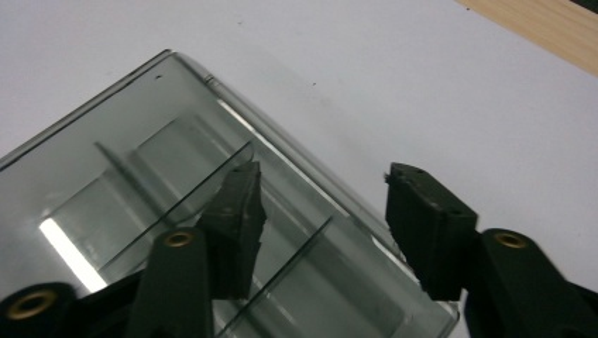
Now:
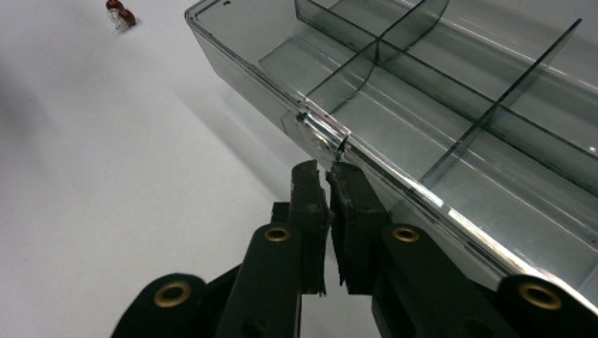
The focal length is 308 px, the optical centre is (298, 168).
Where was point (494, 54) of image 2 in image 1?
[288, 215]
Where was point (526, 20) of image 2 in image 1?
[324, 176]
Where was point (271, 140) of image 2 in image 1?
hidden
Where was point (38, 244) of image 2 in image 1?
out of view
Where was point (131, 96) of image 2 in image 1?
out of view
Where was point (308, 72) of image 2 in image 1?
[113, 223]
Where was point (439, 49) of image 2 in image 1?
hidden
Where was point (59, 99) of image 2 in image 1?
out of view
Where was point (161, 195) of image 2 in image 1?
out of view
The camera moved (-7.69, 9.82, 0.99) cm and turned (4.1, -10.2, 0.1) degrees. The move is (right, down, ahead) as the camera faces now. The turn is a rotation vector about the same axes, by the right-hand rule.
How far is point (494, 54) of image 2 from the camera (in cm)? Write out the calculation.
Same point in image 1: (288, 215)
Lens distortion: small
With the camera's turn undone = (288, 215) rotated by (-4.1, 10.2, -0.1) degrees = (344, 238)
Parallax in y = 238 - 54 = 184 px
Pixels from centre = 238 - 168 = 70 px
Depth = (focal length × move down - pixels from centre × move ahead) / parallax = (308 × 9.82 - 70 × 0.99) / 184 = (3024.56 - 69.3) / 184 = 2955.26 / 184 = 16.1 cm
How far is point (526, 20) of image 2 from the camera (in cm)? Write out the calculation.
Same point in image 1: (324, 176)
Lens distortion: small
With the camera's turn undone = (324, 176) rotated by (-4.1, 10.2, -0.1) degrees = (381, 199)
Parallax in y = 199 - 20 = 179 px
Pixels from centre = 199 - 168 = 31 px
Depth = (focal length × move down - pixels from centre × move ahead) / parallax = (308 × 9.82 - 31 × 0.99) / 179 = (3024.56 - 30.69) / 179 = 2993.87 / 179 = 16.7 cm
